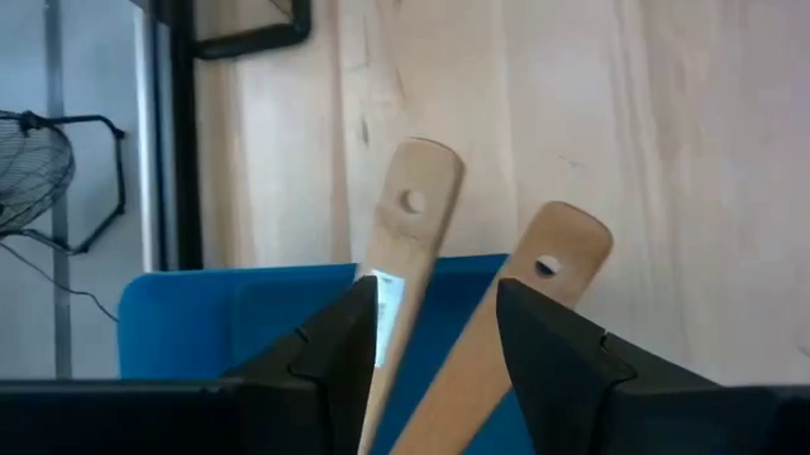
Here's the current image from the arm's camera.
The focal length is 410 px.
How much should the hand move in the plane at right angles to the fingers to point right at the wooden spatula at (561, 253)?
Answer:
3.5 cm to the right, then 0.8 cm up
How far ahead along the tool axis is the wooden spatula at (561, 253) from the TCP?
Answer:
About 1.4 cm
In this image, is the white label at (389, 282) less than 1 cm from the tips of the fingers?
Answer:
No
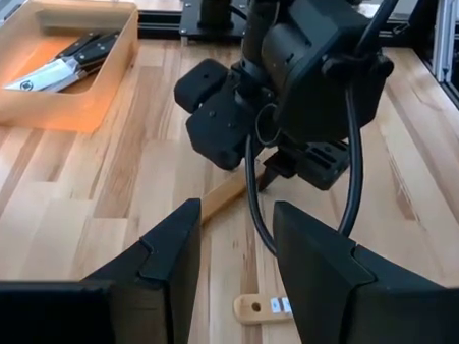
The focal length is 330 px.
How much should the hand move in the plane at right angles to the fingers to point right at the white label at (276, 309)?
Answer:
4.7 cm to the right, then 15.9 cm down
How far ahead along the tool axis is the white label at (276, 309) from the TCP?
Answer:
About 12.6 cm
